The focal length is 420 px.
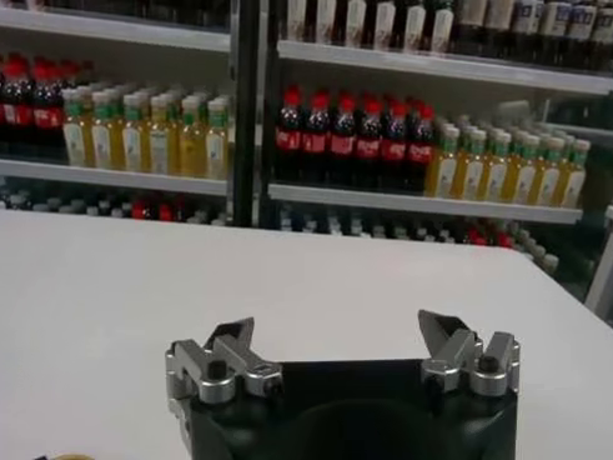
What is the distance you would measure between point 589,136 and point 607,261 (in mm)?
369

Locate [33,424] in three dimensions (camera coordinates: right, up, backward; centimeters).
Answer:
(-18.7, -13.3, -29.0)

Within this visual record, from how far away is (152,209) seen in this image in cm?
124.4

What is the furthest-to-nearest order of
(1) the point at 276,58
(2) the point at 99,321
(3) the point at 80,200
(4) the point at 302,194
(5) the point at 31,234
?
(3) the point at 80,200 → (4) the point at 302,194 → (1) the point at 276,58 → (5) the point at 31,234 → (2) the point at 99,321

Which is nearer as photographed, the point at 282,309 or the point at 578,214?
the point at 282,309

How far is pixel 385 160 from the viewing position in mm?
1117

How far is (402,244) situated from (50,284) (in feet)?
1.515

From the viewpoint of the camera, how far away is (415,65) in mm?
1027

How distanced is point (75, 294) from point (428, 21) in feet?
3.284

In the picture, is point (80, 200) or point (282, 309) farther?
point (80, 200)

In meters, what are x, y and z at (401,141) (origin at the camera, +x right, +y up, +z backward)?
(0.255, 0.235, -1.099)

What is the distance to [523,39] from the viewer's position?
103.6 cm

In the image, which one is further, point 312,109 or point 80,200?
point 80,200

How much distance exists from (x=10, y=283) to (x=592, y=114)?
1.373 m

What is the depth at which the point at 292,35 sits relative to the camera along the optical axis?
1.036 meters

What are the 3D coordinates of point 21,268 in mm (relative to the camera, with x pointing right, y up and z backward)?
(-320, -43, -481)

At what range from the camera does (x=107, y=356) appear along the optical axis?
357mm

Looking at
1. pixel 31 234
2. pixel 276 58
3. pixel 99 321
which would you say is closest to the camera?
pixel 99 321

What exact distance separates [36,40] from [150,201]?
61.8 centimetres

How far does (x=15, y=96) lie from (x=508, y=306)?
1.220m

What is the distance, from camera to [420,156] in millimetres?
1110

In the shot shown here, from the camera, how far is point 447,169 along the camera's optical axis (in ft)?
3.666

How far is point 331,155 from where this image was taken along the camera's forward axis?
1.121 metres
